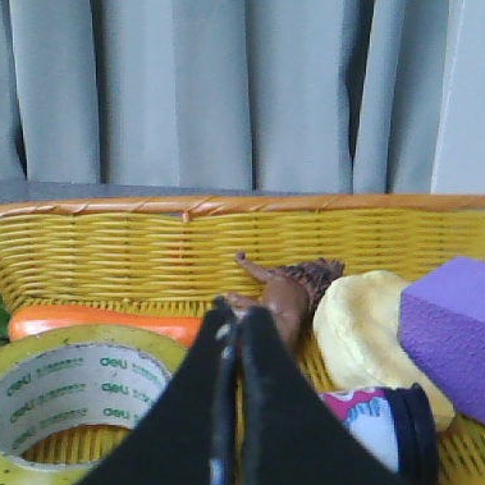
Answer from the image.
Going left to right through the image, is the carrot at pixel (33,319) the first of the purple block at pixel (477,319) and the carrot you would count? yes
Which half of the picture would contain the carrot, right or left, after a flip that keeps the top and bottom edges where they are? right
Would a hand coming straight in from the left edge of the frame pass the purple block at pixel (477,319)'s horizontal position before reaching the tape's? no
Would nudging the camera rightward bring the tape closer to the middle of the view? no
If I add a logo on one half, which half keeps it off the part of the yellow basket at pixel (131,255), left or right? right
